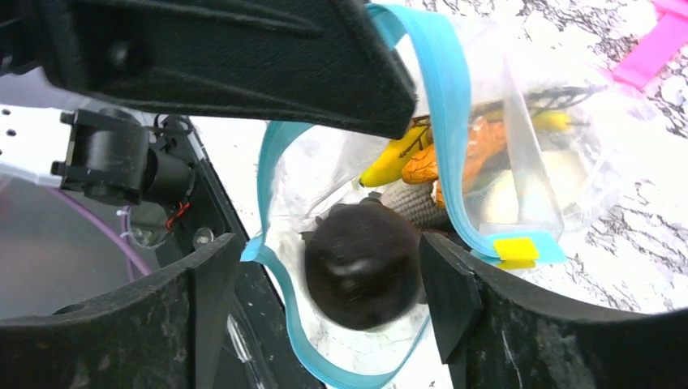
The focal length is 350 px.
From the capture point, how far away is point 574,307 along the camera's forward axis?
0.069 metres

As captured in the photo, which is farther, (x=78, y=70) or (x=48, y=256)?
(x=48, y=256)

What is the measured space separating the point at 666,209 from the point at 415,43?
0.980ft

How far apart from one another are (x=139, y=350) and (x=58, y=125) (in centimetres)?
32.5

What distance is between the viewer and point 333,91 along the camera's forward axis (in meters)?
0.089

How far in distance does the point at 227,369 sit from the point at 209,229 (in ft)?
0.515

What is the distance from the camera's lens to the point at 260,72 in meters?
0.086

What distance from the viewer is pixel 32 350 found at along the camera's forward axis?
0.050 metres

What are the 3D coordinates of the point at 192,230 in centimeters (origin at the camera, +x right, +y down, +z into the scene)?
(-18.9, 4.1, 43.0)

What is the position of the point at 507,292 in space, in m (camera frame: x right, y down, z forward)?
(0.038, 0.022, 0.082)

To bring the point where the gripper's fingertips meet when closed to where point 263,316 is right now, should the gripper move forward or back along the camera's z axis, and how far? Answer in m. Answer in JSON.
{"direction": "forward", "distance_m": 0.227}

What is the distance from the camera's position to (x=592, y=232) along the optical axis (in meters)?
0.282

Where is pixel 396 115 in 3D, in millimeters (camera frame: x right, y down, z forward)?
(13, -22, 93)

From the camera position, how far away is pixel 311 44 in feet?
0.267

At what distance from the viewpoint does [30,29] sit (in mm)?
69

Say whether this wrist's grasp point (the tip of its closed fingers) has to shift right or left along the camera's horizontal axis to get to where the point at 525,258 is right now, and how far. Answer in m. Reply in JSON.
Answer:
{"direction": "right", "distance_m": 0.070}

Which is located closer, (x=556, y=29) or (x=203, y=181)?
(x=556, y=29)

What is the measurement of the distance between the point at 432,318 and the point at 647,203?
25.1 cm

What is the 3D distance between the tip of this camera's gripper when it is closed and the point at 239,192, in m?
0.296

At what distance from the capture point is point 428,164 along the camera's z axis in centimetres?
25.6

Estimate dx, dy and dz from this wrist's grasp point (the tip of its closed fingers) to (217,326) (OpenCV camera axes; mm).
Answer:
(-38, 26, -29)

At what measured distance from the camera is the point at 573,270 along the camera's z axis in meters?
0.282

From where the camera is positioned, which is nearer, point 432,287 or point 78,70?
point 78,70

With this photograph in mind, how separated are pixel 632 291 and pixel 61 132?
488 mm

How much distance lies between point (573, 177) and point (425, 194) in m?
0.133

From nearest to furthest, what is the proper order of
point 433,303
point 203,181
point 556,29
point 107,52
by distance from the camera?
point 107,52 < point 433,303 < point 556,29 < point 203,181

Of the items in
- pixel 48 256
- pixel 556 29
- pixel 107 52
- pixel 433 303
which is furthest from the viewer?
pixel 48 256
